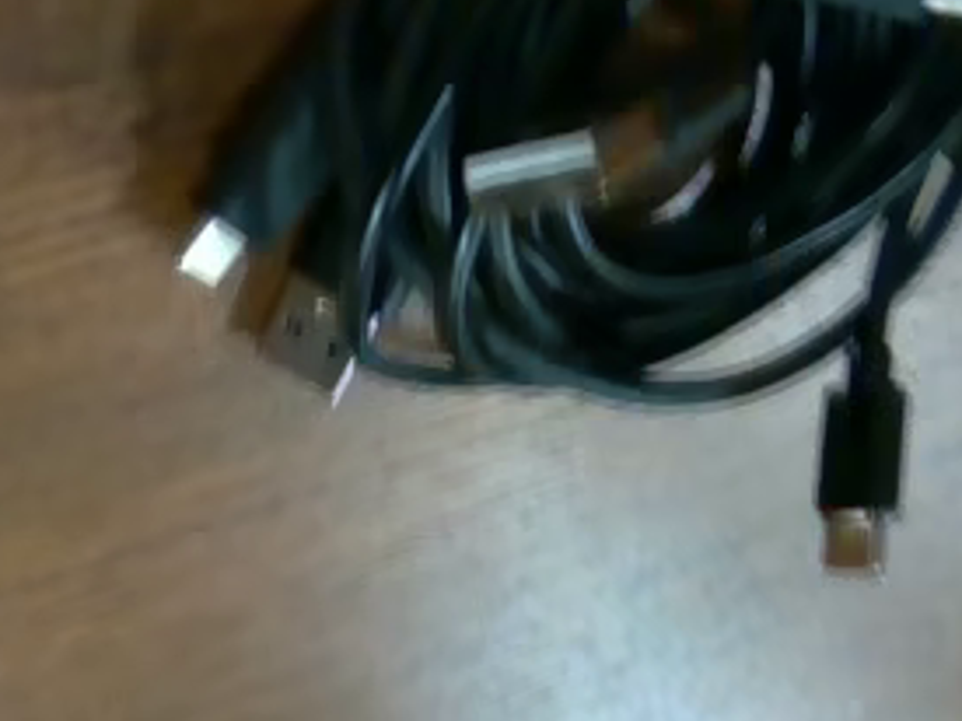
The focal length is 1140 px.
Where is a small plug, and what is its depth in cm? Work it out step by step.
Pixel: (862, 449)
Opposite edges: (853, 576), (867, 377)
Size in the image = sqrt((867 - 853)**2 + (576 - 377)**2) = 199 px
Real size ~ 2.4 cm
Distance from the camera = focal length * real size / size in the image = 1140 * 2.4 / 199 = 13.7 cm
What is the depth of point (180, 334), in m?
0.143
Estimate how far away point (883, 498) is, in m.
0.134
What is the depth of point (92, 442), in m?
0.146
